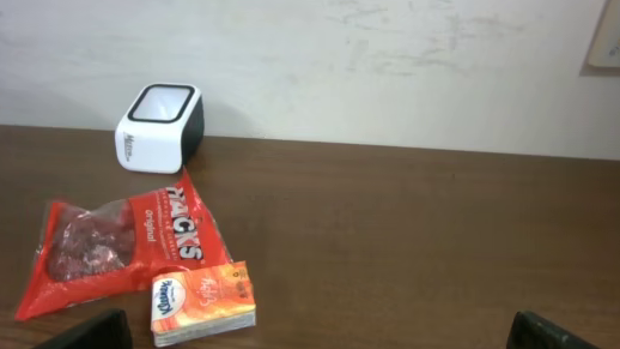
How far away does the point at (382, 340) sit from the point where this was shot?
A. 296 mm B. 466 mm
A
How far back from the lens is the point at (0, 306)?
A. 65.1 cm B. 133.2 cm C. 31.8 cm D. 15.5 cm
C
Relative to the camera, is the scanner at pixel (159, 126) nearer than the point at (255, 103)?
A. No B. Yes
B
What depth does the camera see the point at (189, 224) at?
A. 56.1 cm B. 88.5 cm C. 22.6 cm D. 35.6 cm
D
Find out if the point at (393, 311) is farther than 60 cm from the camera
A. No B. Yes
A
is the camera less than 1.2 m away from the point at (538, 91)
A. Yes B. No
A
